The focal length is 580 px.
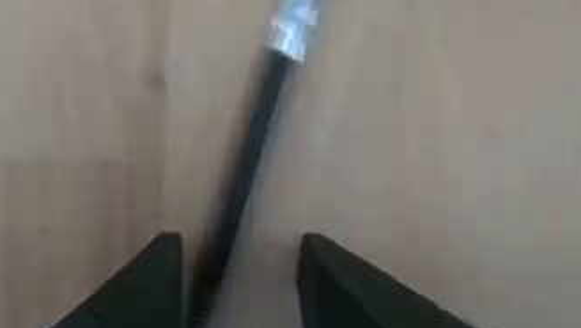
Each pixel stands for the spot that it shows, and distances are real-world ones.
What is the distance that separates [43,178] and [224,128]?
0.035 meters

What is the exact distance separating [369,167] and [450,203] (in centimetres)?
1.7

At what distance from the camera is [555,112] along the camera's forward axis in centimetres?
11.8

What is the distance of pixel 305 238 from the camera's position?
0.105 m

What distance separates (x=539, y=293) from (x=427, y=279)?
2.1 centimetres

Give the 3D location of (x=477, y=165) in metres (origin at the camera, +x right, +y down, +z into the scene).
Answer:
(0.034, 0.000, 0.115)

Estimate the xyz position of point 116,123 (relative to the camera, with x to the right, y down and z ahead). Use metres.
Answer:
(-0.032, -0.008, 0.103)

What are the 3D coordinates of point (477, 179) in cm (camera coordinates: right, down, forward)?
(3.4, 0.3, 11.4)

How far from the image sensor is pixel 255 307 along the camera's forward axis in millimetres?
106

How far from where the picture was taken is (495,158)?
11.5 centimetres

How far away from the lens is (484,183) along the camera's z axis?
0.115 m

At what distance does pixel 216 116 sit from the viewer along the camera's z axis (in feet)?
0.349

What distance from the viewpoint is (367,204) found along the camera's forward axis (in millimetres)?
111

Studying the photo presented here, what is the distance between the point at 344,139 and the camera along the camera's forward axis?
110mm

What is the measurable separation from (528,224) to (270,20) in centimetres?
6.1

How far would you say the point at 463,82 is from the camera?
0.377ft

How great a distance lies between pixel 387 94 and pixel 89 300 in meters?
0.067

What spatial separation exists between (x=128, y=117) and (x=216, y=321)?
0.134 ft
